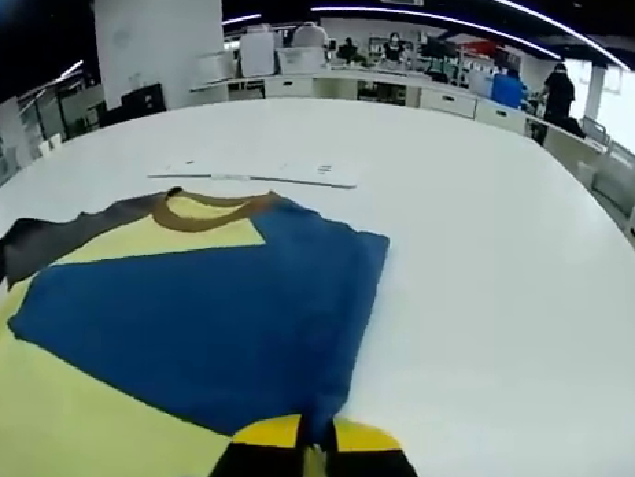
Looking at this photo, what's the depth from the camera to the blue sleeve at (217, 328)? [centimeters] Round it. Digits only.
14
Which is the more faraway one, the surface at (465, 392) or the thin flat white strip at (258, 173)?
thin flat white strip at (258, 173)
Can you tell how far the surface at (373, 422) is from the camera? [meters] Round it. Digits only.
0.11
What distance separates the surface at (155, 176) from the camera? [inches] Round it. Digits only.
15
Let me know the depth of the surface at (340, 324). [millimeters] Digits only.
145
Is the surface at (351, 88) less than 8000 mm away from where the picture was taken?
Yes.
